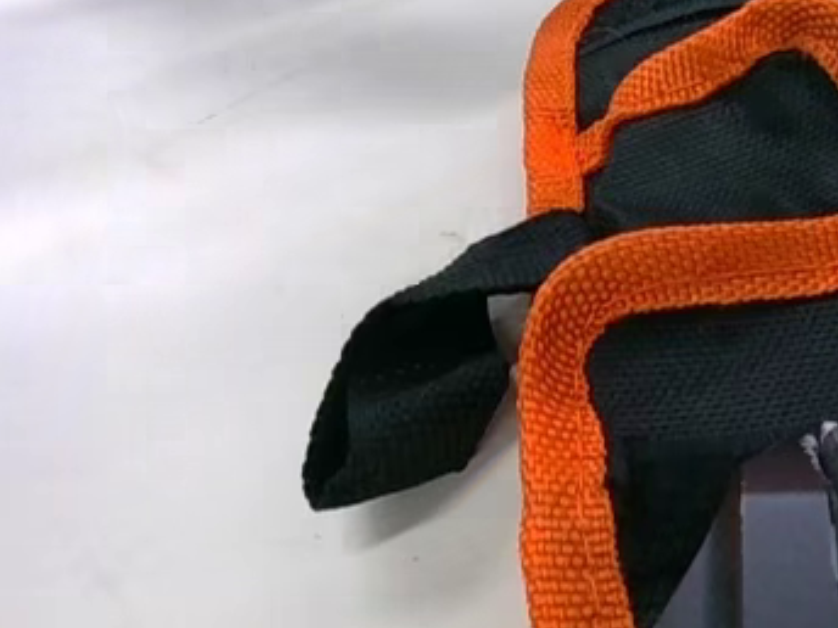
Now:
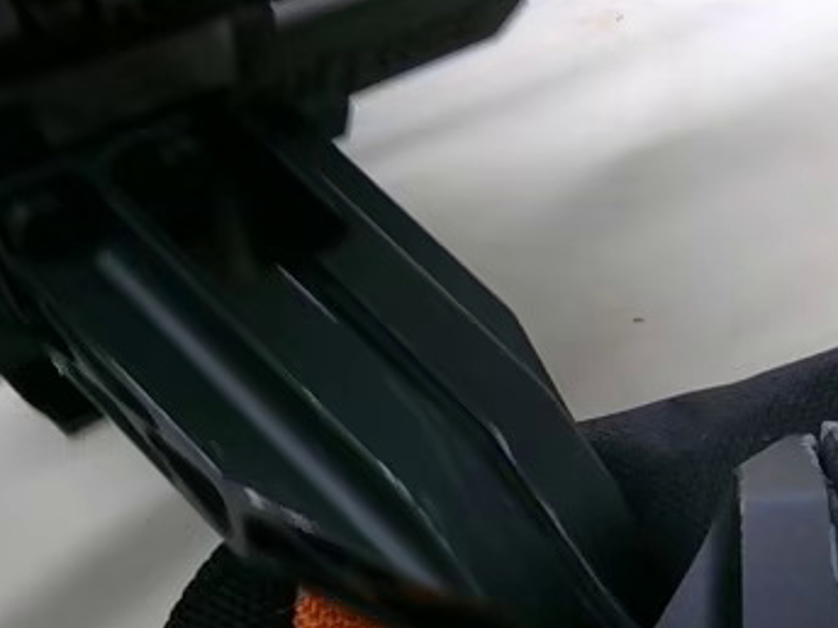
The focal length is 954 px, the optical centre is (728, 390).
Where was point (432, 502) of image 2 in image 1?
moved
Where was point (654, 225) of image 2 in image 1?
hidden
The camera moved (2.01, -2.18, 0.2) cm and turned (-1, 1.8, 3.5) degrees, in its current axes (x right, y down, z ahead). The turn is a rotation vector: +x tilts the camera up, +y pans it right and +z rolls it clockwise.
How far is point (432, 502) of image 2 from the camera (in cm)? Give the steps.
Match in image 1: it moved, so can't triangulate
Estimated depth ≈ 8.5 cm
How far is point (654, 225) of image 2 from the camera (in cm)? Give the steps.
Match in image 1: hidden, so can't triangulate
Estimated depth ≈ 15.9 cm
